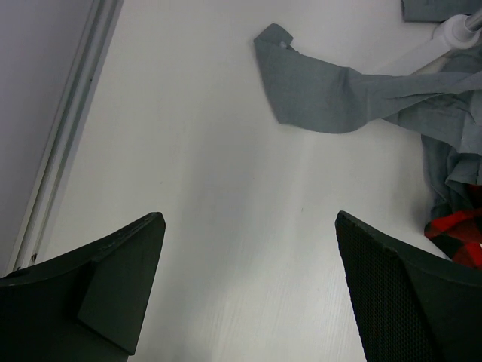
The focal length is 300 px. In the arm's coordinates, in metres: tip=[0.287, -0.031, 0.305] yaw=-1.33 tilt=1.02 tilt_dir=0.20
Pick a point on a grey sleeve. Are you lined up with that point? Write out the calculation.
Grey sleeve: pixel (323, 90)
Where the gripper would land if lowered vertically: (237, 223)
Error right in the image ≈ 0.132 m
Error up in the image ≈ 0.201 m
Image right, in the arm's axes = (cos(yaw), sin(yaw)) = (cos(-1.33), sin(-1.33)) = (0.238, -0.971)
Image up, in the arm's axes = (-sin(yaw), cos(yaw)) = (0.971, 0.238)
Move = error right × image right + error up × image up = 0.132 × (0.238, -0.971) + 0.201 × (0.971, 0.238) = (0.227, -0.080) m
New position = tip + move = (0.287, -0.031) + (0.227, -0.080) = (0.514, -0.111) m
Length of the move = √(0.227² + (-0.080)²) = 0.241 m
Lined up (within 0.02 m)? 0.241 ≥ 0.02, so no
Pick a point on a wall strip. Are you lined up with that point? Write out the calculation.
Wall strip: pixel (68, 128)
Where the gripper would land if lowered vertically: (237, 223)
Error right in the image ≈ -0.263 m
Error up in the image ≈ 0.147 m
Image right, in the arm's axes = (cos(yaw), sin(yaw)) = (cos(-1.33), sin(-1.33)) = (0.238, -0.971)
Image up, in the arm's axes = (-sin(yaw), cos(yaw)) = (0.971, 0.238)
Move = error right × image right + error up × image up = -0.263 × (0.238, -0.971) + 0.147 × (0.971, 0.238) = (0.080, 0.290) m
New position = tip + move = (0.287, -0.031) + (0.080, 0.290) = (0.367, 0.259) m
Length of the move = √(0.080² + 0.290²) = 0.301 m
Lined up (within 0.02 m)? 0.301 ≥ 0.02, so no
